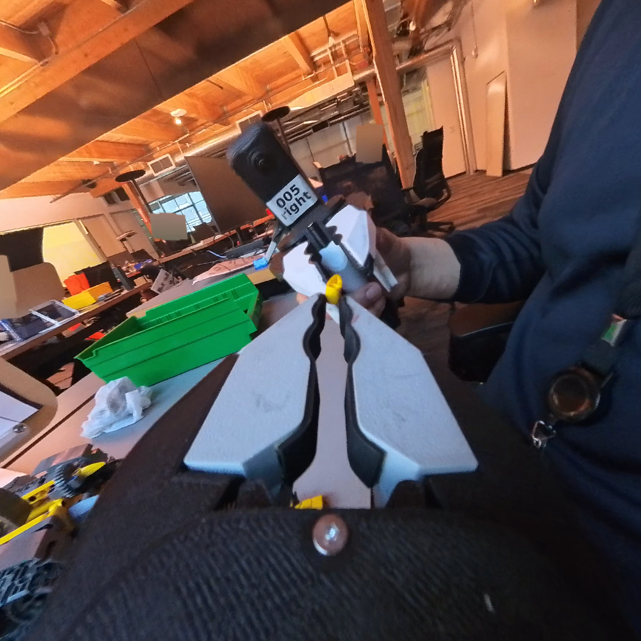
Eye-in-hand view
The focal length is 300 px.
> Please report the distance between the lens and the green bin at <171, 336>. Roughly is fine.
0.53 m
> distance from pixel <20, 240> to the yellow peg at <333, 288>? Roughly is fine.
2.20 m
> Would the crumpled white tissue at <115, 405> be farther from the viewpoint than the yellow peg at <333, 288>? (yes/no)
yes
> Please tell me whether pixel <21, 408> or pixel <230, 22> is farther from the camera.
pixel <230, 22>
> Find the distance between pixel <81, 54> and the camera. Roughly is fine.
3.60 m
